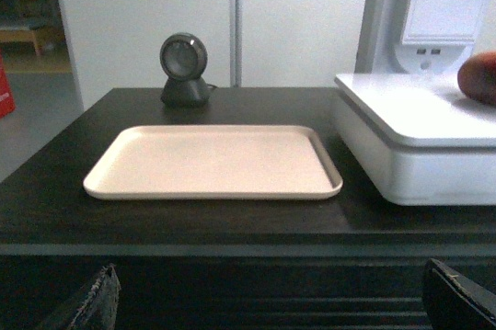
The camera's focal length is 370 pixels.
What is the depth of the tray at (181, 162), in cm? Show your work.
Real span ≈ 29.9 cm
Edge pixels: (98, 162), (331, 162)
Span in pixels = 331 - 98 = 233 px
Depth = focal length · real span / span in pixels = 370 · 29.9 / 233 = 47.5 cm
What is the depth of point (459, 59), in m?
0.638
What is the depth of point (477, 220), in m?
0.373
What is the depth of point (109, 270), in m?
0.096
